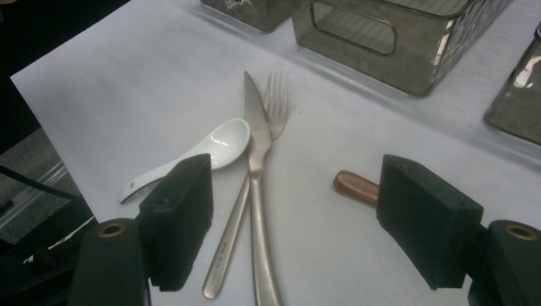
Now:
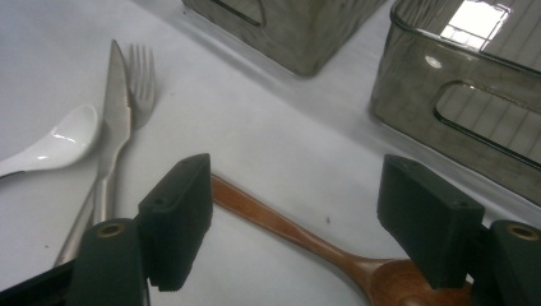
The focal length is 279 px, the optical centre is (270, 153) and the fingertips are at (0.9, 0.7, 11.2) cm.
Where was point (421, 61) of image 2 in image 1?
out of view
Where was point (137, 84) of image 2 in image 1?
[270, 104]
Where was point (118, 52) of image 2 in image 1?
[249, 80]
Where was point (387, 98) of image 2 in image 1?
[502, 111]
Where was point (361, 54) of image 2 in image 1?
[465, 77]
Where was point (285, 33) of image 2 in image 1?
[409, 61]
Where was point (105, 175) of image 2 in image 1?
[255, 176]
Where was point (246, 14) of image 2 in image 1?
[371, 47]
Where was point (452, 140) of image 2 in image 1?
out of view
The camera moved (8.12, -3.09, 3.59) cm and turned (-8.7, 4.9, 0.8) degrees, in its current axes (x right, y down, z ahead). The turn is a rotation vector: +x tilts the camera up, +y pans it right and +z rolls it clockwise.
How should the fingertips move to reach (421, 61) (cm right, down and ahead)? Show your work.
Match in image 1: out of view, so can't triangulate
Depth ≈ 12.1 cm
Right of the camera = (x - centre x) × depth / focal length = (421 - 270) × 12.1 / 279 = 6.5 cm
Down from the camera = (y - centre y) × depth / focal length = (61 - 153) × 12.1 / 279 = -4.0 cm
From the fingertips = (right, down, depth) - fingertips = (6.5, -4.0, 12.1) - (0.9, 0.7, 11.2) = (5.6, -4.7, 0.9) cm
Between the fingers? no
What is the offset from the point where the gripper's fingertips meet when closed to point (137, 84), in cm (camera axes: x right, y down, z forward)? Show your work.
Match in image 1: (270, 104)
Lens distortion: small
Without the rotation = (270, 104) rotated by (8.7, -4.9, -0.8) degrees = (245, 59)
Parallax in x = 245 - 137 = 108 px
Pixels from centre = 245 - 270 = -25 px
Depth = (focal length × move right - pixels from centre × move ahead) / parallax = (279 × 8.12 - (-25) × 3.59) / 108 = (2265.48 - (-89.75)) / 108 = 2355.23 / 108 = 21.8 cm
Right of the camera = (x - centre x) × depth / focal length = (137 - 270) × 21.8 / 279 = -10.4 cm
Down from the camera = (y - centre y) × depth / focal length = (84 - 153) × 21.8 / 279 = -5.4 cm
From the fingertips = (right, down, depth) - fingertips = (-10.4, -5.4, 21.8) - (0.9, 0.7, 11.2) = (-11.3, -6.1, 10.6) cm
Between the fingers? no
